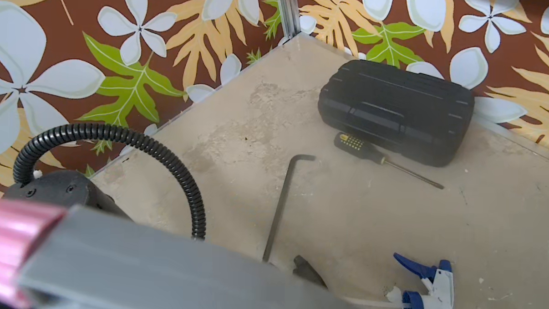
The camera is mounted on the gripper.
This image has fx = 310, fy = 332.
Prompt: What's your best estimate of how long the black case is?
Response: 24.3 cm

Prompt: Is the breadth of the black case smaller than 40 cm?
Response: Yes

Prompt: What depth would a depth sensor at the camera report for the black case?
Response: 50.5 cm

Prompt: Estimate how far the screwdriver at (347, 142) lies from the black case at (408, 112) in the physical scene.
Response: 11.1 cm

